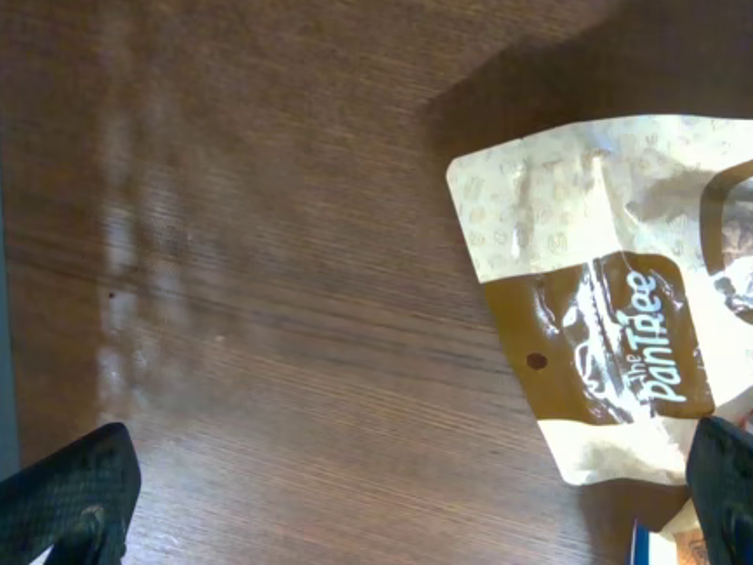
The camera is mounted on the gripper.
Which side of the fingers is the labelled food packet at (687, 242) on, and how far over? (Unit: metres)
0.084 metres to the right
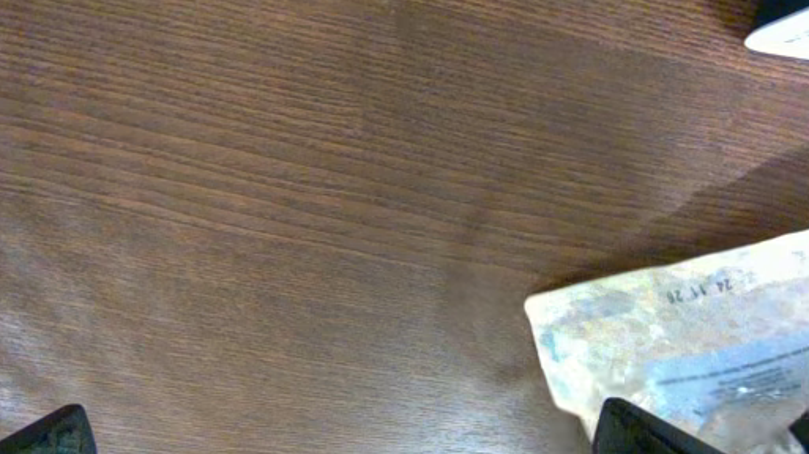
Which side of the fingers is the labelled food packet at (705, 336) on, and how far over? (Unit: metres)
0.169 metres to the right
